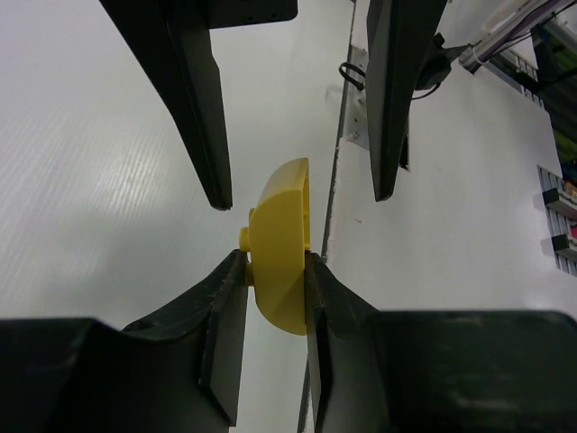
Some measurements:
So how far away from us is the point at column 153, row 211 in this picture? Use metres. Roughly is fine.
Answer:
Approx. 0.35 m
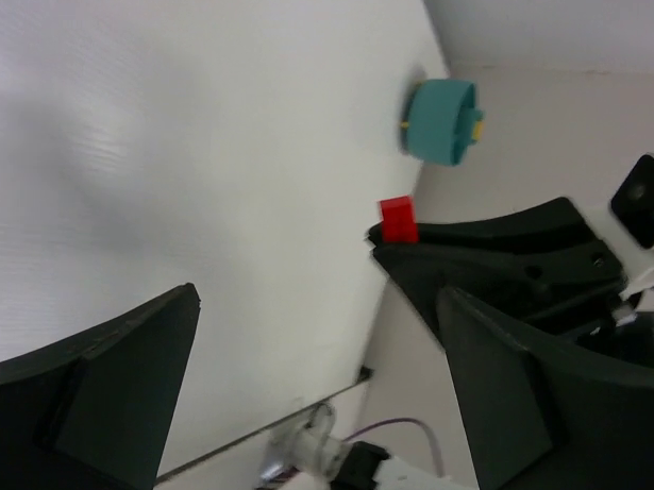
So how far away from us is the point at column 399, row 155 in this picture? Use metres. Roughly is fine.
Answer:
Approx. 0.76 m
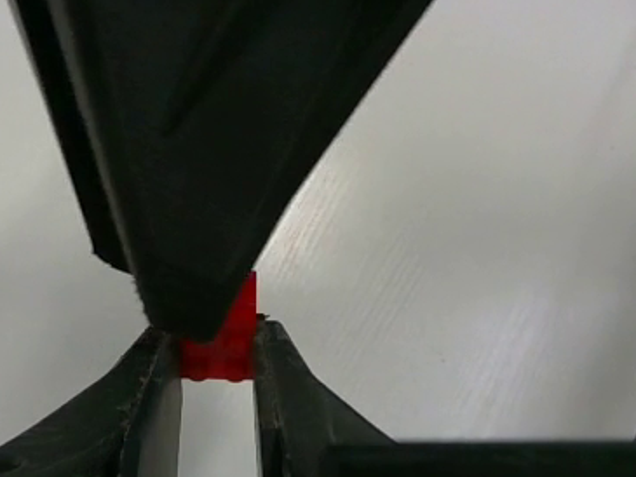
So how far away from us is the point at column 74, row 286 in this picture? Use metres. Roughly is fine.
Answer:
Approx. 0.39 m
